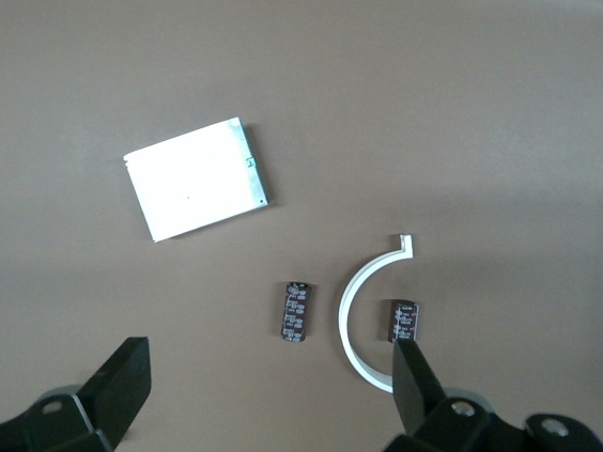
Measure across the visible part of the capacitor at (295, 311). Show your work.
True size ≈ 6.6 cm
Edge pixels: (292, 341), (299, 282)
Size in the image = √((299 - 292)² + (341 - 282)²) = 59 px
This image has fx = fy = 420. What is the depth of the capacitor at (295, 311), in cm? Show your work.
Depth = focal length · true size / size in the image = 420 · 6.6 / 59 = 47.0 cm
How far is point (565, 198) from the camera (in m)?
0.48
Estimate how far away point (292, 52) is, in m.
0.47
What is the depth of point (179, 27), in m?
0.47
